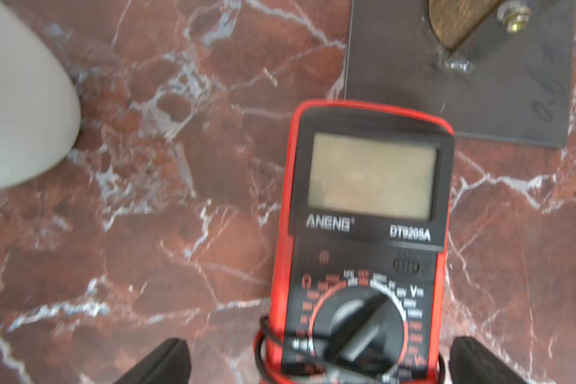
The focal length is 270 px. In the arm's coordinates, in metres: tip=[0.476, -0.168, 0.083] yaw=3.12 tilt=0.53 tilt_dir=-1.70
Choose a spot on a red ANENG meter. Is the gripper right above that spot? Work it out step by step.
Red ANENG meter: pixel (351, 368)
Spot straight below the gripper: (313, 314)
Offset right in the picture ≈ 0.017 m
Offset up in the picture ≈ -0.022 m
Picture right, in the arm's axes = (cos(yaw), sin(yaw)) = (cos(3.12), sin(3.12)) = (-1.000, 0.022)
Picture up, in the arm's axes = (-sin(yaw), cos(yaw)) = (-0.022, -1.000)
Move = offset right × picture right + offset up × picture up = 0.017 × (-1.000, 0.022) + (-0.022) × (-0.022, -1.000) = (-0.017, 0.022) m
New position = tip + move = (0.476, -0.168) + (-0.017, 0.022) = (0.459, -0.146) m
Length of the move = √((-0.017)² + 0.022²) = 0.028 m
Lined up (within 0.02 m)? 0.028 ≥ 0.02, so no
